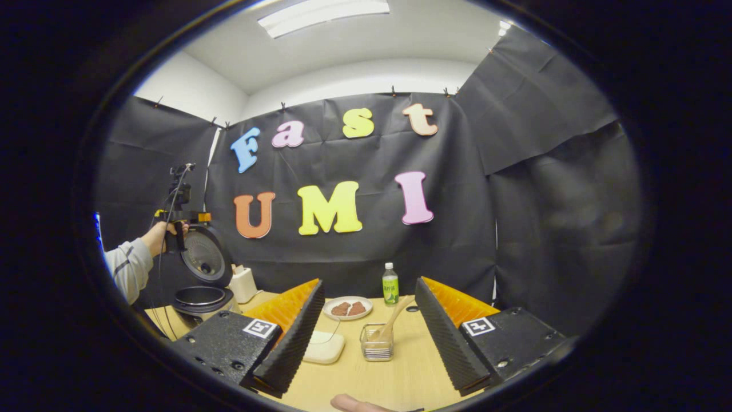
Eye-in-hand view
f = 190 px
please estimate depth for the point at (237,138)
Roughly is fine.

Approx. 104 centimetres

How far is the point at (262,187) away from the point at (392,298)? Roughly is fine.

Approx. 99 centimetres

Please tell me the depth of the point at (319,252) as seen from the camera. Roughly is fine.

Approx. 94 centimetres

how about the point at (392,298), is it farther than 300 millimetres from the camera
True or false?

True

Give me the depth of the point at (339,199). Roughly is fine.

Approx. 98 centimetres

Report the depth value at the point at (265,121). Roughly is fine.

Approx. 106 centimetres

